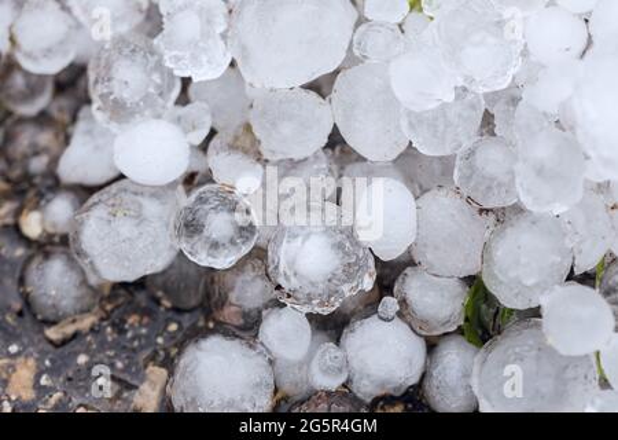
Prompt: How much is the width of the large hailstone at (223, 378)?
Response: approx. 0.7 in

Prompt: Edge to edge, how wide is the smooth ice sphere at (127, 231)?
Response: approx. 0.7 in

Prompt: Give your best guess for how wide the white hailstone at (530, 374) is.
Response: approx. 0.8 in

